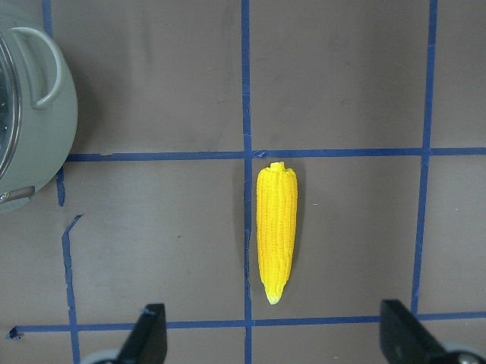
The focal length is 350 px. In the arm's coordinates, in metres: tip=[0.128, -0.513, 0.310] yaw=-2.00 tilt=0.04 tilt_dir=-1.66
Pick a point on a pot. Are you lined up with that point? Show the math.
Pot: at (38, 92)
Going straight down, the gripper lands at: (246, 205)
Error right in the image ≈ -0.198 m
Error up in the image ≈ 0.133 m
Image right, in the arm's axes = (cos(yaw), sin(yaw)) = (cos(-2.00), sin(-2.00)) = (-0.416, -0.909)
Image up, in the arm's axes = (-sin(yaw), cos(yaw)) = (0.909, -0.416)
Move = error right · image right + error up · image up = -0.198 · (-0.416, -0.909) + 0.133 · (0.909, -0.416) = (0.203, 0.125) m
Target = tip + move = (0.128, -0.513) + (0.203, 0.125) = (0.331, -0.388) m
Length of the move = √(0.203² + 0.125²) = 0.238 m
Lined up (within 0.02 m)? 0.238 ≥ 0.02, so no
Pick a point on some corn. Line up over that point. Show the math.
Corn: at (277, 181)
Going straight down, the gripper lands at: (246, 205)
Error right in the image ≈ 0.037 m
Error up in the image ≈ 0.035 m
Image right, in the arm's axes = (cos(yaw), sin(yaw)) = (cos(-2.00), sin(-2.00)) = (-0.416, -0.909)
Image up, in the arm's axes = (-sin(yaw), cos(yaw)) = (0.909, -0.416)
Move = error right · image right + error up · image up = 0.037 · (-0.416, -0.909) + 0.035 · (0.909, -0.416) = (0.016, -0.048) m
Target = tip + move = (0.128, -0.513) + (0.016, -0.048) = (0.144, -0.561) m
Length of the move = √(0.016² + (-0.048)²) = 0.051 m
Lined up to begin with (within 0.02 m)? 0.051 ≥ 0.02, so no
